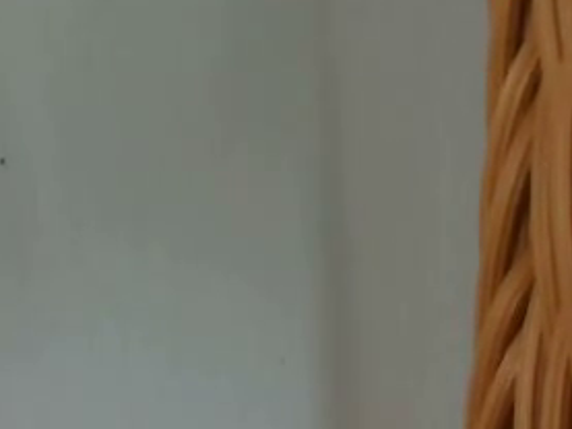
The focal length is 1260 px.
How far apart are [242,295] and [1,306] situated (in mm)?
46

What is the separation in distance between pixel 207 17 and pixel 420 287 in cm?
7.0

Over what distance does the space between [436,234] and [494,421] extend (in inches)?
4.40

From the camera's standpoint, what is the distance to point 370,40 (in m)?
0.246

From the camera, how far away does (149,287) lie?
0.751ft

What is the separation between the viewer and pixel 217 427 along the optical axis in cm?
23.7

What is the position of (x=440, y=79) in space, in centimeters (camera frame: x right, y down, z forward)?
(3.0, -2.6, 25.4)

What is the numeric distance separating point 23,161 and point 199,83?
3.6 centimetres

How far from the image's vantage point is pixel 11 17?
0.215 m

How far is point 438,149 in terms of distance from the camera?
255mm

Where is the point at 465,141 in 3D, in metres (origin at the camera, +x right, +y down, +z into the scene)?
(0.035, -0.014, 0.256)

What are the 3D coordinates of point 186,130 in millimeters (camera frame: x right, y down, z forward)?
(-18, -15, 230)

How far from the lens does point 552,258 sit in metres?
0.137

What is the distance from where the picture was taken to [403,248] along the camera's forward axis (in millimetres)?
253

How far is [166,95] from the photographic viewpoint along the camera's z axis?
228mm

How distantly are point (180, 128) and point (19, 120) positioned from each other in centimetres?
3.0

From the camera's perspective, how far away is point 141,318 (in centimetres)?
22.9
